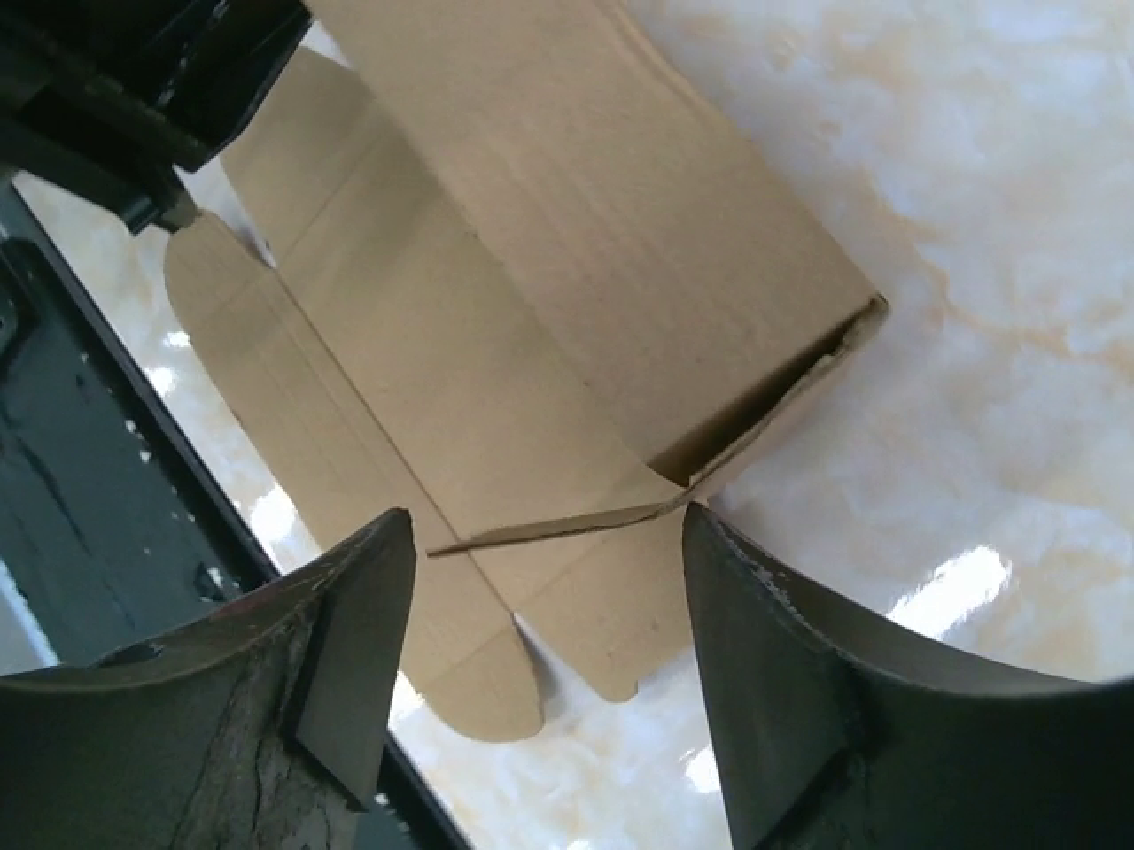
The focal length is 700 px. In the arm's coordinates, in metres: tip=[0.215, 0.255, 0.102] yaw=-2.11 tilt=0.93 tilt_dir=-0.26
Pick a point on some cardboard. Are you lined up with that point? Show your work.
Cardboard: at (422, 362)
Spot straight below the gripper: (646, 494)
Offset right in the picture ≈ -0.087 m
Offset up in the picture ≈ 0.047 m
Picture right, in the arm's axes = (cos(yaw), sin(yaw)) = (cos(-2.11), sin(-2.11)) = (-0.513, -0.858)
Picture up, in the arm's axes = (-sin(yaw), cos(yaw)) = (0.858, -0.513)
Move = offset right * picture right + offset up * picture up = -0.087 * (-0.513, -0.858) + 0.047 * (0.858, -0.513) = (0.085, 0.051) m
Goal = tip + move = (0.215, 0.255) + (0.085, 0.051) = (0.300, 0.306) m
Distance to move = sqrt(0.085^2 + 0.051^2) = 0.099 m
Lined up (within 0.02 m)? 0.099 >= 0.02, so no
